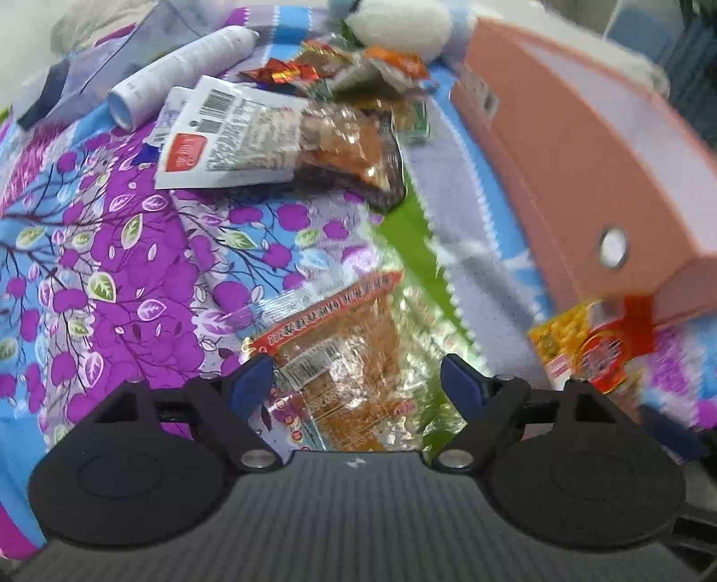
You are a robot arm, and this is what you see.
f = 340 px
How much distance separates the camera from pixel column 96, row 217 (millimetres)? 197 millimetres
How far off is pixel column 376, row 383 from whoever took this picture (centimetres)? 16.4 centimetres
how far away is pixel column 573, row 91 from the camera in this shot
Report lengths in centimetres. 15.9 centimetres
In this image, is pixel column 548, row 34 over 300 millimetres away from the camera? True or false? true
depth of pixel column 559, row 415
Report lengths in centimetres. 7.1 centimetres
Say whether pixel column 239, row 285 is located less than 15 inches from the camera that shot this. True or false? true
